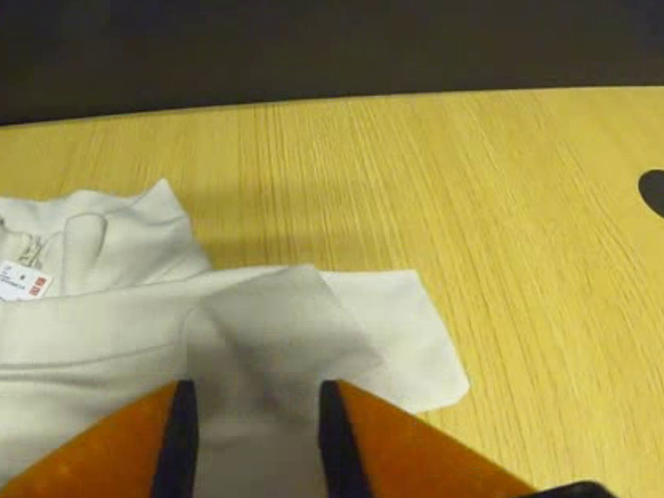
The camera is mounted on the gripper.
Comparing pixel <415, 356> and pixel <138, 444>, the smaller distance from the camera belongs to pixel <138, 444>.
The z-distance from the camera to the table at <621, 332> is 10.3 inches.
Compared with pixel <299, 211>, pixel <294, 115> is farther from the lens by 2.1 inches.
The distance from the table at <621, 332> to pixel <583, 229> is 3.3 inches.
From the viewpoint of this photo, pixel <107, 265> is 10.8 inches away.
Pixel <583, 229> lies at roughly 12.2 inches from the camera.
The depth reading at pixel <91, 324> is 9.5 inches.
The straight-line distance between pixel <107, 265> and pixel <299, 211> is 4.8 inches.
